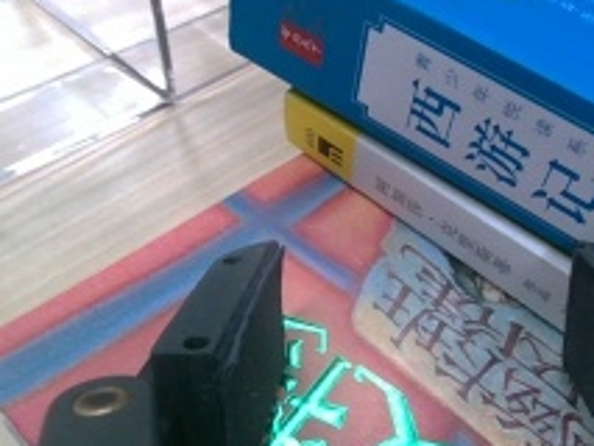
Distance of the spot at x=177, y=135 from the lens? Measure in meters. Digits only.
0.229
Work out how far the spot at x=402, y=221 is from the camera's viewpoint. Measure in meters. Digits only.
0.128
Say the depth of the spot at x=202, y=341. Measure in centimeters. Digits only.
7.1
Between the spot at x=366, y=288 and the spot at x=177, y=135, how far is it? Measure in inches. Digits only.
5.2
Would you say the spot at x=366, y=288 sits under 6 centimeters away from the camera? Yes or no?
no
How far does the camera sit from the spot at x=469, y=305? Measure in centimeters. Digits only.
11.5
